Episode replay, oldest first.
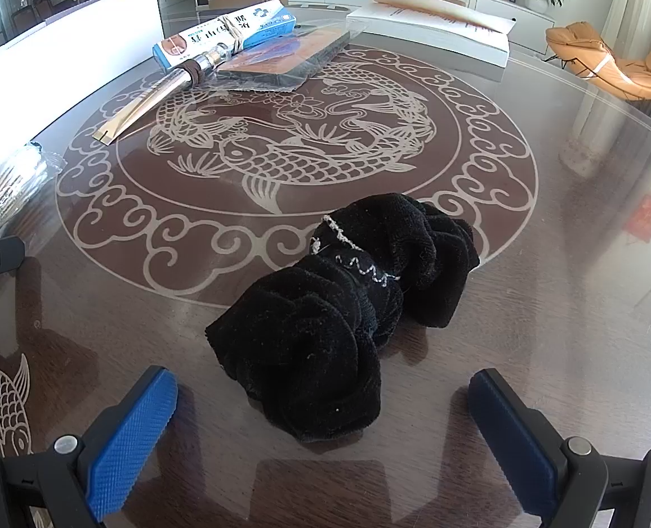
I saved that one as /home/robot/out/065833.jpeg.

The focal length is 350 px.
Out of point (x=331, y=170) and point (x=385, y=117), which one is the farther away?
point (x=385, y=117)
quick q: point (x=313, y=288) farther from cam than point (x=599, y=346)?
no
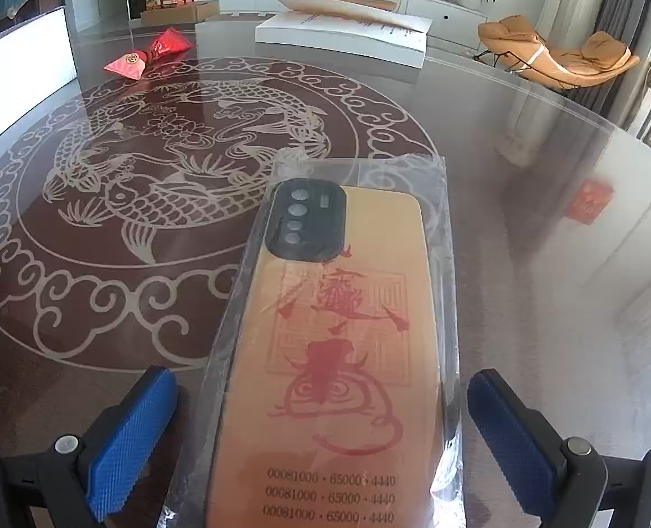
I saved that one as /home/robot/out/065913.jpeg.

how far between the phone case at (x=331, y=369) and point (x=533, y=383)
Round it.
about 0.09m
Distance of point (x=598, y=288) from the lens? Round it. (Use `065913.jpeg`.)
about 0.16m
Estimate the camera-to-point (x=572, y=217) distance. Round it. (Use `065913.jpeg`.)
about 0.20m
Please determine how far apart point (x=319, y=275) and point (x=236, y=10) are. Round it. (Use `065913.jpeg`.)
about 3.15m
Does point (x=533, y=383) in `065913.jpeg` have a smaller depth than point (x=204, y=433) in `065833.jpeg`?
no
